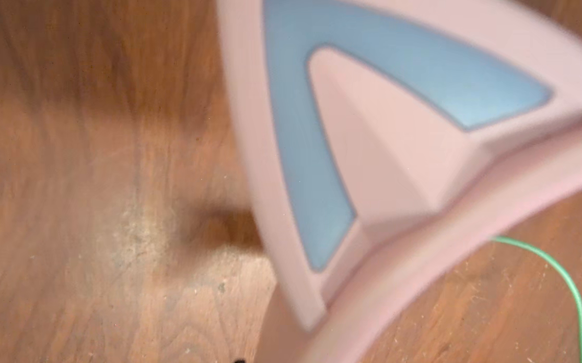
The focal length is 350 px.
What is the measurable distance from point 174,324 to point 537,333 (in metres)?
0.296

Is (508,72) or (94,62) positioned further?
(94,62)

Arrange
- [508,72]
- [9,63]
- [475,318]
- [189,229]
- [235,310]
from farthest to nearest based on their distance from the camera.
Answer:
[475,318]
[235,310]
[189,229]
[9,63]
[508,72]

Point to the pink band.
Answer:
[564,162]

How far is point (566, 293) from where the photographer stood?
29.6 centimetres

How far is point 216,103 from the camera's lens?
13.1cm

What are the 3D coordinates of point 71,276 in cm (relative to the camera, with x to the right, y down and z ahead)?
(-8.8, 3.5, 13.6)

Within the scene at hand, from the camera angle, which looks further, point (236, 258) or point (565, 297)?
point (565, 297)

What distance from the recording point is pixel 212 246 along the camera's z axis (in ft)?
0.509

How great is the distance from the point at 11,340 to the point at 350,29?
16.8cm

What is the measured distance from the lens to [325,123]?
0.062 meters

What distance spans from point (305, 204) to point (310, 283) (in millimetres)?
14

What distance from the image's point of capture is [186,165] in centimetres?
13.6

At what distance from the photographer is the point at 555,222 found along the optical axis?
0.817ft

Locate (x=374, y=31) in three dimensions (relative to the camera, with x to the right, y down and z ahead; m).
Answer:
(0.013, -0.023, 0.057)

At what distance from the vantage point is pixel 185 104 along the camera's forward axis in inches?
4.99

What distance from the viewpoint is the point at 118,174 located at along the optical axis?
0.128 metres

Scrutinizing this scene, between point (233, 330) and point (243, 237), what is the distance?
0.051m
